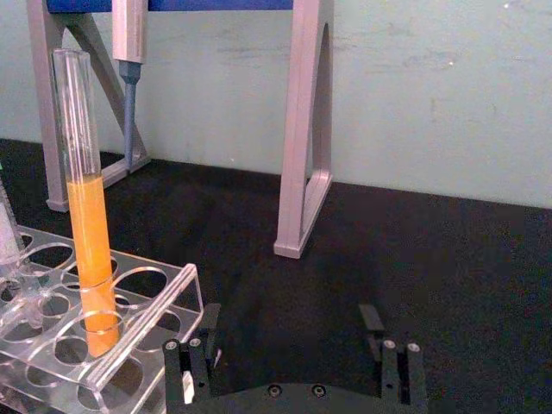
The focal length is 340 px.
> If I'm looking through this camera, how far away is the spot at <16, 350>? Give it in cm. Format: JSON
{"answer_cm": 15.7}
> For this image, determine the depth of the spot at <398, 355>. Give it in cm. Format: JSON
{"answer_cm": 13.4}
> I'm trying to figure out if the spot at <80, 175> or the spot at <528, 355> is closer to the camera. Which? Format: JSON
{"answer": "spot at <80, 175>"}
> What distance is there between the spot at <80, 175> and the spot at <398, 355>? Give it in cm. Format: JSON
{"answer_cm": 18.3}
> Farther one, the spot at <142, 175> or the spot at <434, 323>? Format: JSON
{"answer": "spot at <142, 175>"}
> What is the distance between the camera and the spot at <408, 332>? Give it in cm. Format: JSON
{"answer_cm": 24.3}
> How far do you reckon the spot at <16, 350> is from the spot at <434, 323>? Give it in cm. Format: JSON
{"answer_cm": 25.7}
